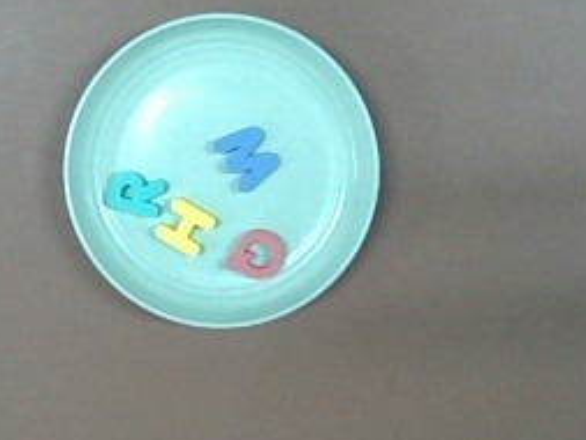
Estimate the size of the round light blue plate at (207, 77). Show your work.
Real span ~ 20.0 cm
Edges: (63, 171), (378, 171)
Span in pixels = 378 - 63 = 315 px
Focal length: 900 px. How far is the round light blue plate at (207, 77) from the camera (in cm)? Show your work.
Distance from the camera = focal length * real span / span in pixels = 900 * 20.0 / 315 = 57.1 cm
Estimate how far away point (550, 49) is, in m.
0.579
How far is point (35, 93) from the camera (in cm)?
58.5
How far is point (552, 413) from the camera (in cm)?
62.0
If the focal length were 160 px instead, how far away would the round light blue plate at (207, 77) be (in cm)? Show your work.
Distance from the camera = focal length * real span / span in pixels = 160 * 20.0 / 315 = 10.2 cm
